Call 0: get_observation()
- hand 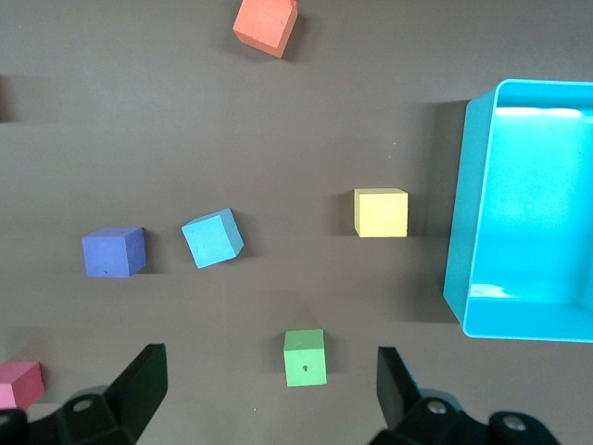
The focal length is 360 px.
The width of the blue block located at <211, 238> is seventy-four millimetres.
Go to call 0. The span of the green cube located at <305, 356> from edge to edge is sixty-two millimetres.
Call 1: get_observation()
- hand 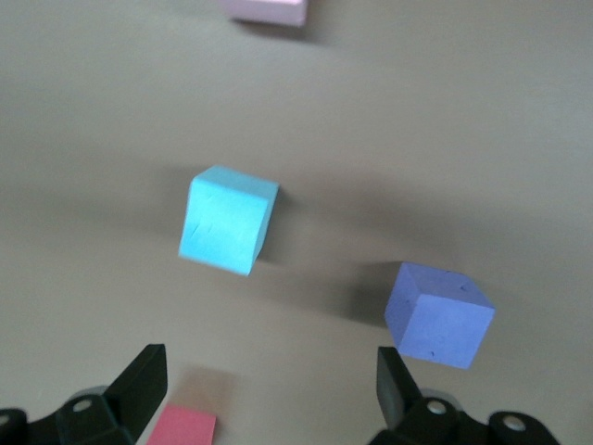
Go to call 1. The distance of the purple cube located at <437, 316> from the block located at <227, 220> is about one hundred eighty millimetres.
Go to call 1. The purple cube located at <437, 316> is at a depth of two hundred eighty millimetres.
